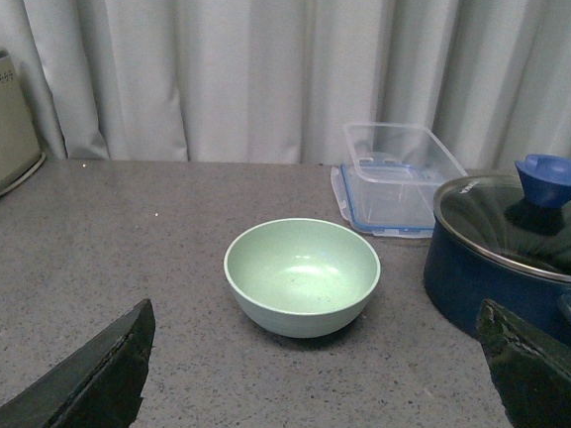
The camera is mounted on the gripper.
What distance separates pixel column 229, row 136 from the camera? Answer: Roughly 26 inches from the viewpoint.
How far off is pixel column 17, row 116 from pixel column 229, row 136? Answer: My estimate is 13 inches.
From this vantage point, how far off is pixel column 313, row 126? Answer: I'd say 27 inches.
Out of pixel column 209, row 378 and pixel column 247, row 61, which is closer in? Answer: Pixel column 209, row 378, it seems.
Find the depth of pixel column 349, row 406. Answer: Estimated at 11 inches.
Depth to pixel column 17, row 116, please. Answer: 24 inches from the camera.
